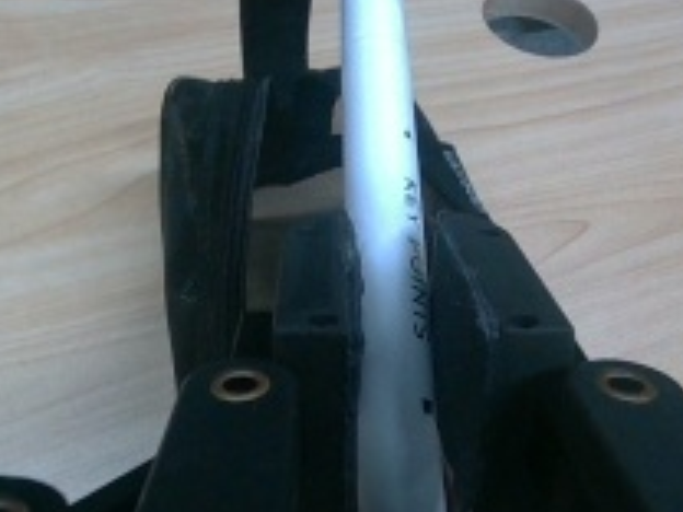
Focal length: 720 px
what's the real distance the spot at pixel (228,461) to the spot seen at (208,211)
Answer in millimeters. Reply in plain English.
About 102 millimeters, straight-line.

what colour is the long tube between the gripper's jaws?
it's white.

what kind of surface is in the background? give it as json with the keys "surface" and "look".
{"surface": "tabletop", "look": "light wood grain"}

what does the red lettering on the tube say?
the lettering is actually black, and it reads "key points".

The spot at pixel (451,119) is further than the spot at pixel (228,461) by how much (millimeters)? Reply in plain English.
My estimate is 204 millimeters.

